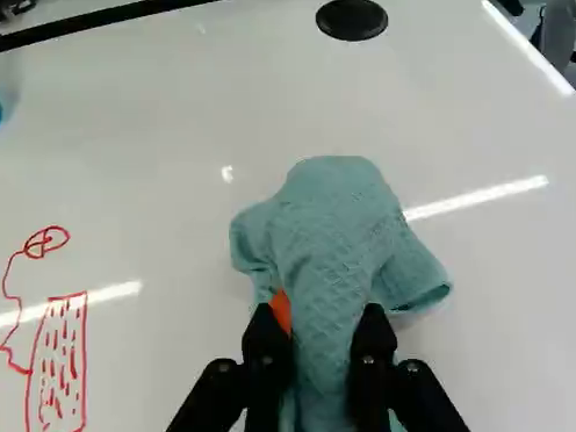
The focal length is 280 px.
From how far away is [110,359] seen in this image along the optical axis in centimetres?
19.7

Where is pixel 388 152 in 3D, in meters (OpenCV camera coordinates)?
(0.096, -0.060, 0.266)

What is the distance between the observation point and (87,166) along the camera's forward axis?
28.8 centimetres

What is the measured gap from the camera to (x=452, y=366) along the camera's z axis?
170mm

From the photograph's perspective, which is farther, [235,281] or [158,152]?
[158,152]

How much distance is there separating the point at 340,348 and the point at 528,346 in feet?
0.545

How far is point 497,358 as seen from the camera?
0.169 m

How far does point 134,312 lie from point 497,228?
0.297 meters

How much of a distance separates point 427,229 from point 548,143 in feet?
0.536

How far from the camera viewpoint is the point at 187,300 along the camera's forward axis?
213 mm

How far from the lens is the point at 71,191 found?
0.275 m

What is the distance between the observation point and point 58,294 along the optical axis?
0.740 feet

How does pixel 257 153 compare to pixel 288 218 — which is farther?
pixel 257 153

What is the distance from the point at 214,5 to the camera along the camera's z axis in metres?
0.407

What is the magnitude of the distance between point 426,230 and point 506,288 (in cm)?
7.4

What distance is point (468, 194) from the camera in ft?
0.773

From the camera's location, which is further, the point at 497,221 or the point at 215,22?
the point at 215,22

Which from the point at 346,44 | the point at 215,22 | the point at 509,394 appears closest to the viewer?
the point at 509,394

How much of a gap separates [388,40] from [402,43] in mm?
17

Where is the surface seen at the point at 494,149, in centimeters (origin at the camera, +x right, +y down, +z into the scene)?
(19.8, -6.5, 25.7)

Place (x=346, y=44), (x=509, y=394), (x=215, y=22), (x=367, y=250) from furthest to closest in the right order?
(x=215, y=22)
(x=346, y=44)
(x=509, y=394)
(x=367, y=250)

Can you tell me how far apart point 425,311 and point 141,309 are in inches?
8.37

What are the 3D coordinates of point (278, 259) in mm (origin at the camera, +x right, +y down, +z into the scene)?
(-5, 21, 133)
